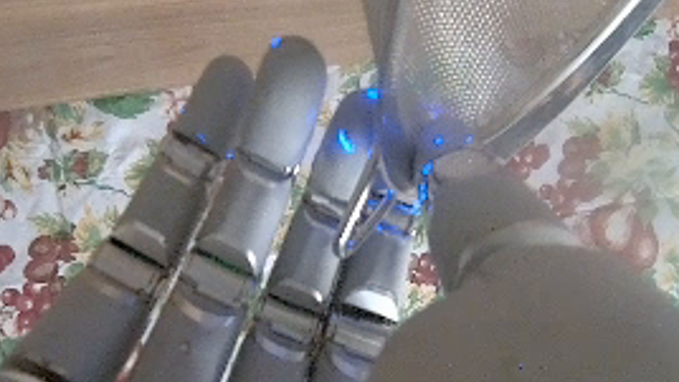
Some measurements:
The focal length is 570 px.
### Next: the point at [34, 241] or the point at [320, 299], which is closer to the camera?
the point at [320, 299]

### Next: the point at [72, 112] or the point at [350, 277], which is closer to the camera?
the point at [350, 277]

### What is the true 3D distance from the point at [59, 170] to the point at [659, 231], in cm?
around 66.3 centimetres

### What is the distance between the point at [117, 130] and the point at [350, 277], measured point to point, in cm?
around 52.6 centimetres

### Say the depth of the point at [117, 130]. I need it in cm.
around 59.8 centimetres

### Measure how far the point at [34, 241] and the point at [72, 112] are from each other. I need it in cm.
around 12.8 centimetres

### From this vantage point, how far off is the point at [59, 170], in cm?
around 58.4 centimetres

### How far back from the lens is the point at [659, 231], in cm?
around 67.0 centimetres

